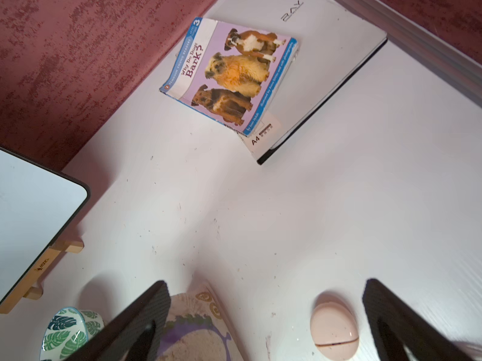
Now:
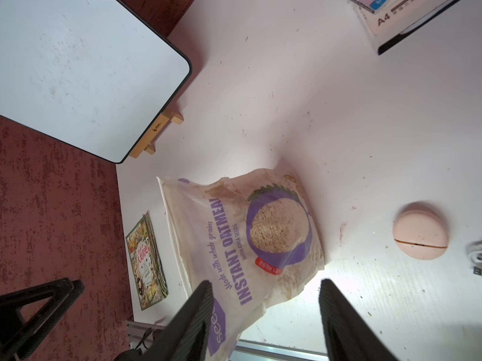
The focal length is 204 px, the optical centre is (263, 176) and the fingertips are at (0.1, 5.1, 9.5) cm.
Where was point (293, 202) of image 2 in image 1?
[204, 332]
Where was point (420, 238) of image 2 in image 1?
[334, 337]
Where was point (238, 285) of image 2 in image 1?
out of view
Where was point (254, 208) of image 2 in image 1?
out of view
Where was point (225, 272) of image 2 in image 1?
out of view
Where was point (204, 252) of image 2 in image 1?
out of view
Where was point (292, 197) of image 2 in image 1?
[203, 326]
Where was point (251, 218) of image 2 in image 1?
out of view
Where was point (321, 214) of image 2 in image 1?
[244, 331]
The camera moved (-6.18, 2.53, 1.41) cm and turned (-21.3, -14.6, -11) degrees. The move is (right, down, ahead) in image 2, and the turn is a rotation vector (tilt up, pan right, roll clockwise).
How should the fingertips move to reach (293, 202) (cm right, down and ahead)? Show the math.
Same point in image 1: (204, 332)
Lens distortion: small
Corrected for the turn = (204, 332) rotated by (21.3, 14.6, 11) degrees = (247, 225)
Shift in x = 247 − 293 = -46 px
Pixels from centre = 247 − 263 = -16 px
Depth = (focal length × move right − pixels from centre × move ahead) ÷ shift = (204 × (-6.18) − (-16) × 1.41) ÷ (-46) = (-1260.72 − (-22.56)) ÷ (-46) = -1238.16 ÷ (-46) = 26.9 cm
Right of the camera ≈ 4.1 cm
Down from the camera ≈ 3.2 cm
From the fingertips = (right, down, depth) − fingertips = (4.1, 3.2, 26.9) − (0.1, 5.1, 9.5) = (4.0, -1.9, 17.4) cm
Between the fingers? no
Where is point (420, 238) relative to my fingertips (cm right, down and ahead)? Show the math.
Same point in image 1: (334, 337)
Lens distortion: small
Corrected for the turn = (334, 337) rotated by (21.3, 14.6, 11) degrees = (354, 261)
Shift in x = 354 − 420 = -66 px
Pixels from centre = 354 − 263 = 91 px
Depth = (focal length × move right − pixels from centre × move ahead) ÷ shift = (204 × (-6.18) − 91 × 1.41) ÷ (-66) = (-1260.72 − 128.31) ÷ (-66) = -1389.03 ÷ (-66) = 21.0 cm
Right of the camera ≈ 16.1 cm
Down from the camera ≈ 6.1 cm
From the fingertips = (right, down, depth) − fingertips = (16.1, 6.1, 21.0) − (0.1, 5.1, 9.5) = (16.0, 1.0, 11.5) cm
Between the fingers? no
